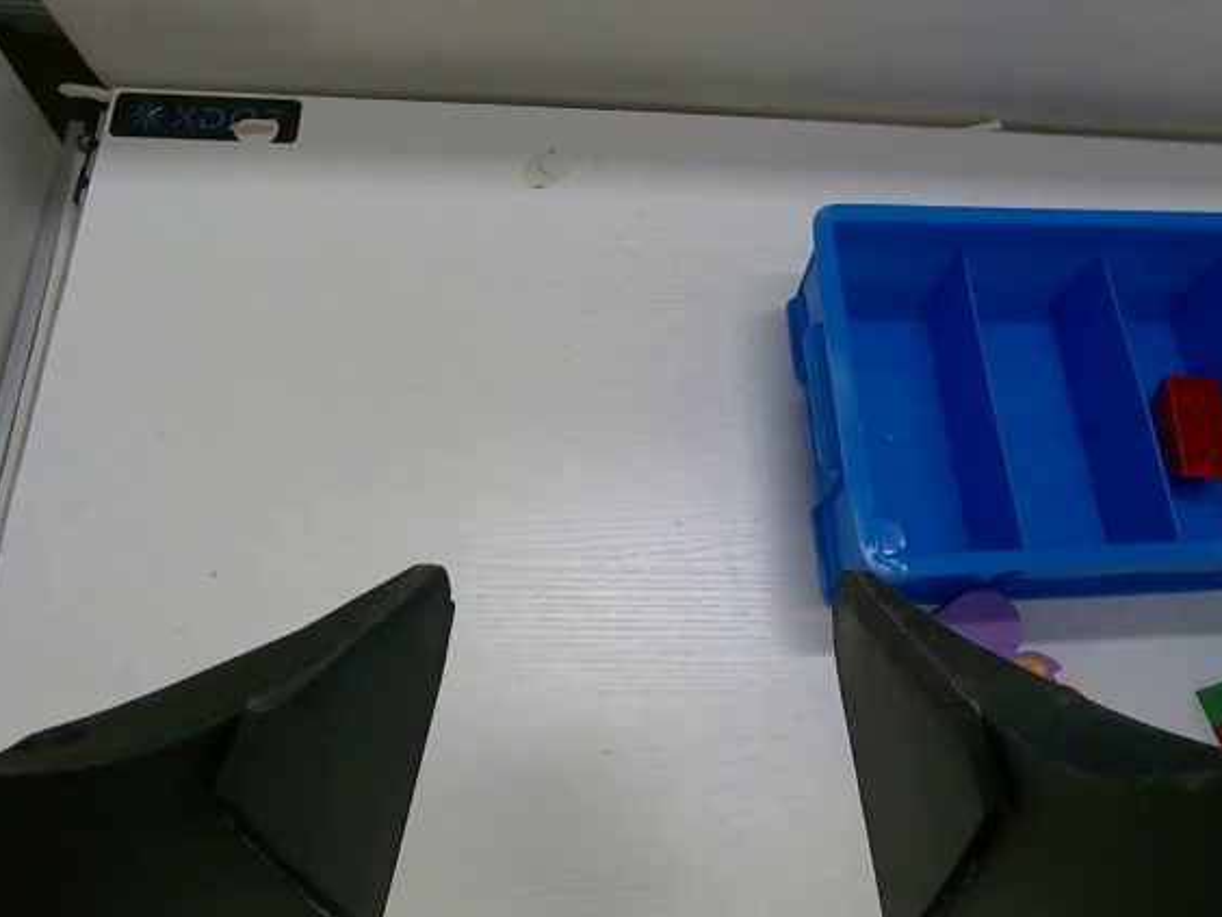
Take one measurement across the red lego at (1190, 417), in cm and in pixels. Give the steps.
Physical size ≈ 6.2 cm
Opposite edges: (1182, 375), (1202, 477)
Size in the image = sqrt((1202 - 1182)^2 + (477 - 375)^2) = 104 px
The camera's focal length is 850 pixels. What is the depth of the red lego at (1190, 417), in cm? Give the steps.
Distance = focal length * physical size / size in the image = 850 * 6.2 / 104 = 50.7 cm
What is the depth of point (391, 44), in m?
0.521
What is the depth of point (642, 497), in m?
0.466
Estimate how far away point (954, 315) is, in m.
0.484
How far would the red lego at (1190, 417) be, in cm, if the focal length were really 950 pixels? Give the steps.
Distance = focal length * physical size / size in the image = 950 * 6.2 / 104 = 56.6 cm
